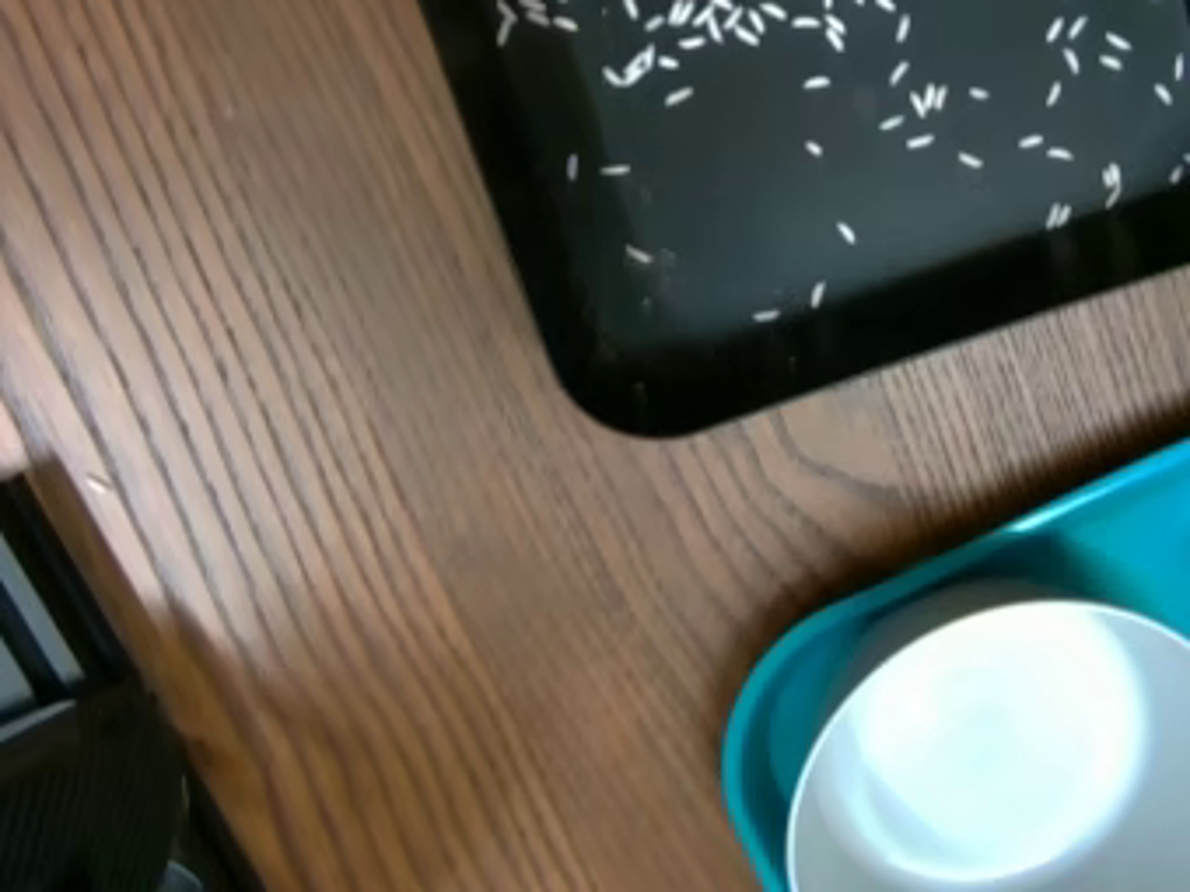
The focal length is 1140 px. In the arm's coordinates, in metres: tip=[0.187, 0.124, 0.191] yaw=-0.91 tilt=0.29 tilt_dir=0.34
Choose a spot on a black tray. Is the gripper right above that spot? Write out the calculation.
Black tray: at (680, 257)
Where the gripper would land: (639, 343)
Error right in the picture: about 0.011 m
Error up in the picture: about 0.022 m
Picture right, in the arm's axes = (cos(yaw), sin(yaw)) = (cos(-0.91), sin(-0.91)) = (0.614, -0.790)
Picture up, in the arm's axes = (-sin(yaw), cos(yaw)) = (0.790, 0.614)
Move = error right * picture right + error up * picture up = 0.011 * (0.614, -0.790) + 0.022 * (0.790, 0.614) = (0.024, 0.005) m
Goal = tip + move = (0.187, 0.124) + (0.024, 0.005) = (0.211, 0.129) m
Distance to move = sqrt(0.024^2 + 0.005^2) = 0.025 m
Lined up (within 0.02 m)? 0.025 >= 0.02, so no
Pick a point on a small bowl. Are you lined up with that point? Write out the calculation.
Small bowl: at (1020, 806)
Where the gripper would land: (639, 343)
Error right in the picture: about 0.106 m
Error up in the picture: about -0.129 m
Picture right, in the arm's axes = (cos(yaw), sin(yaw)) = (cos(-0.91), sin(-0.91)) = (0.614, -0.790)
Picture up, in the arm's axes = (-sin(yaw), cos(yaw)) = (0.790, 0.614)
Move = error right * picture right + error up * picture up = 0.106 * (0.614, -0.790) + (-0.129) * (0.790, 0.614) = (-0.037, -0.163) m
Goal = tip + move = (0.187, 0.124) + (-0.037, -0.163) = (0.150, -0.039) m
Distance to move = sqrt((-0.037)^2 + (-0.163)^2) = 0.167 m
Lined up (within 0.02 m)? 0.167 >= 0.02, so no
